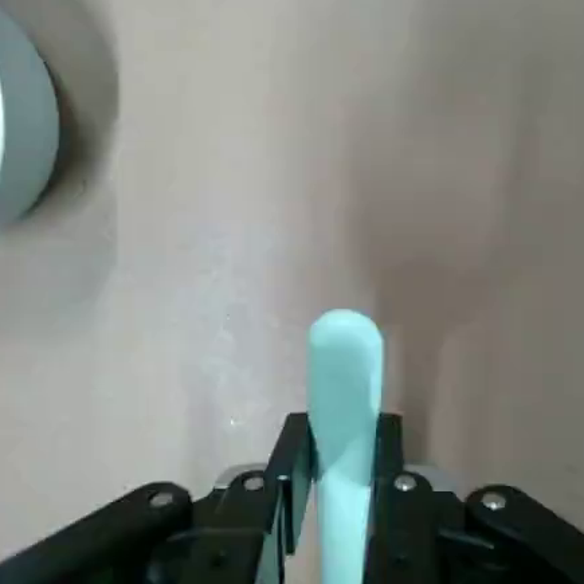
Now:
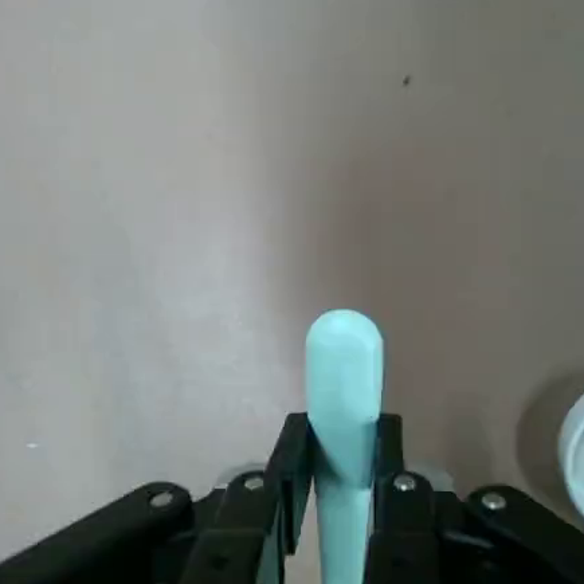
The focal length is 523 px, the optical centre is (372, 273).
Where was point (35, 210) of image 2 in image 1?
[328, 151]
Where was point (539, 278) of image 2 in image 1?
out of view
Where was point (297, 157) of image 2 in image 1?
out of view
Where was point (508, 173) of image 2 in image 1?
out of view
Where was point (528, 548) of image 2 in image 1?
on the gripper
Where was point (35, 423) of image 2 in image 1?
[241, 403]
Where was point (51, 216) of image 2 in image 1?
[346, 164]
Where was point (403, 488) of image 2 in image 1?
on the gripper
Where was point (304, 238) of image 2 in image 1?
out of view
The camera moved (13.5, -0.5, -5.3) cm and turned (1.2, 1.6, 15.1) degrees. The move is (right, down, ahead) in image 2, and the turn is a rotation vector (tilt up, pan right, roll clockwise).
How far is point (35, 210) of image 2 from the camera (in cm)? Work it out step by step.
In image 1: (328, 151)
Lens distortion: small
Corrected for the turn = (328, 151) rotated by (-1.2, -1.6, -15.1) degrees = (285, 180)
Disparity in x = 285 - 35 = 250 px
Pixels from centre = 285 - 372 = -87 px
Depth = (focal length * move right - pixels from centre * move ahead) / disparity = (523 * 13.5 - (-87) * (-5.3)) / 250 = (7060.5 - 461.1) / 250 = 6599.4 / 250 = 26.4 cm
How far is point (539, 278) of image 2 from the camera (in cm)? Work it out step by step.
In image 1: out of view, so can't triangulate
Depth by eye ≈ 26.2 cm
